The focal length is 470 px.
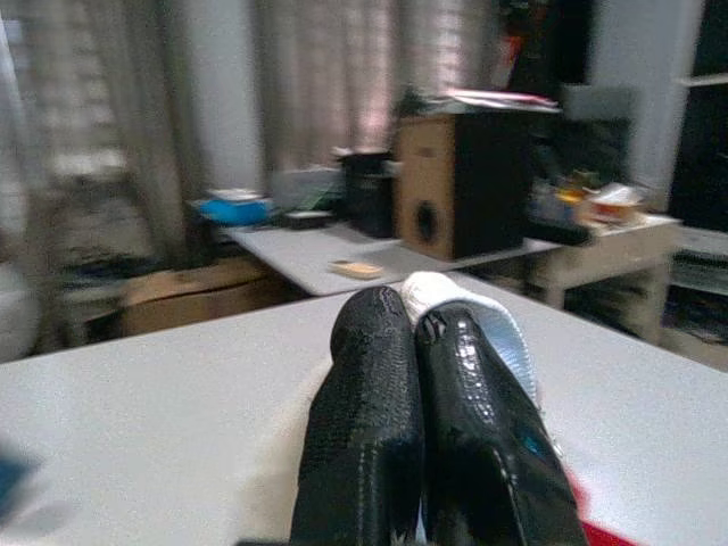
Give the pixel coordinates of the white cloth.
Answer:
(484,324)

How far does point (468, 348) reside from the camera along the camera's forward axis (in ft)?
0.24

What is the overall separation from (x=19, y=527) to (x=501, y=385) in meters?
0.51

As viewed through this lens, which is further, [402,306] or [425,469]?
[402,306]

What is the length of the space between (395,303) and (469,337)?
0.02m

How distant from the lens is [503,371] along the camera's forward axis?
7.1 cm

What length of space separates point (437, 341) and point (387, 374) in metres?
0.01

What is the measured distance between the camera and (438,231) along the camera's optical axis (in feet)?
3.56

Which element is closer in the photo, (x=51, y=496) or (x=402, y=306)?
(x=402, y=306)

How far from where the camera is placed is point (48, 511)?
0.42 meters

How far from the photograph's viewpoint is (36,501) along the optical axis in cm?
43.2

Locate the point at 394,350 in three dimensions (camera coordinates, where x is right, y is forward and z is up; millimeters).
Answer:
(4, 72, -12)

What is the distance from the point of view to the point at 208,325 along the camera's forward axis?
33.12 inches

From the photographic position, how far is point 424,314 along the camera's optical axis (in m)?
0.08

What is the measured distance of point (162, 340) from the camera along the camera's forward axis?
80.0 centimetres

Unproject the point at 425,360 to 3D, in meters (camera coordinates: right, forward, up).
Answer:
(0.009, 0.075, -0.014)

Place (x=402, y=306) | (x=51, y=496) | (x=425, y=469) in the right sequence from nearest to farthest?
1. (x=425, y=469)
2. (x=402, y=306)
3. (x=51, y=496)
